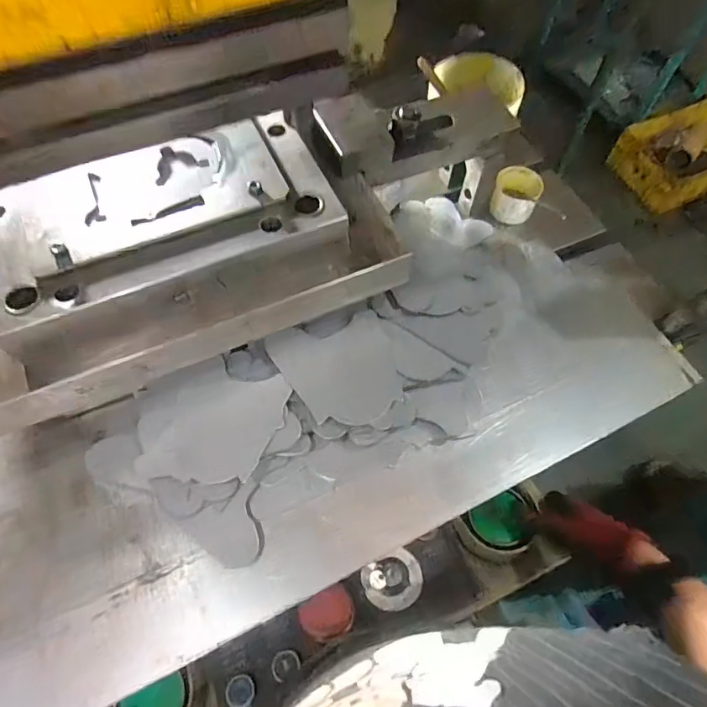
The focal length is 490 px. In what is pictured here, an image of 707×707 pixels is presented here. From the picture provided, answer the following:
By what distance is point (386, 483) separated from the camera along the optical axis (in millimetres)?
551

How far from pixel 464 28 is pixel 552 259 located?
1945mm

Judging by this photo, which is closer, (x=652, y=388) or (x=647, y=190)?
(x=652, y=388)

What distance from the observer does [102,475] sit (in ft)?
1.742

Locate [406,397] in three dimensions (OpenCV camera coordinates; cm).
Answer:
(5.9, 4.9, 54.7)

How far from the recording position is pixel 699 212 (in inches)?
79.85

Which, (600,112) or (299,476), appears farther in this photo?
(600,112)

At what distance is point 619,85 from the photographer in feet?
6.650

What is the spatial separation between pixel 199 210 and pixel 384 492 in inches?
13.80

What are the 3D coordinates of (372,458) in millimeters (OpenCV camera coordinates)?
(21, 118, 552)

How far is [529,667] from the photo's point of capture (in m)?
0.246

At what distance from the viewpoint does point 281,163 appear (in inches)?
19.45

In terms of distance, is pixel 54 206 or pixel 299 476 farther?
pixel 299 476

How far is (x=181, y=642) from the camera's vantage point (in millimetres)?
473

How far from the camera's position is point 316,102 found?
51.3 cm

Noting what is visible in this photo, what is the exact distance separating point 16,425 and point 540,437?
540 mm

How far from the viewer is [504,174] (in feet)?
2.341

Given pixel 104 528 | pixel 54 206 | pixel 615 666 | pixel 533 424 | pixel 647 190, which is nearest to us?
pixel 615 666

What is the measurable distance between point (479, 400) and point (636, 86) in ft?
6.958

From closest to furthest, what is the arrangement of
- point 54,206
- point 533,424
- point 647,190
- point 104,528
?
1. point 54,206
2. point 104,528
3. point 533,424
4. point 647,190

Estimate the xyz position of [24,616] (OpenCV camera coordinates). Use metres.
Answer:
(-0.321, 0.257, 0.484)

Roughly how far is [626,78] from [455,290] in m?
2.018

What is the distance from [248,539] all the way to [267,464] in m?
0.077
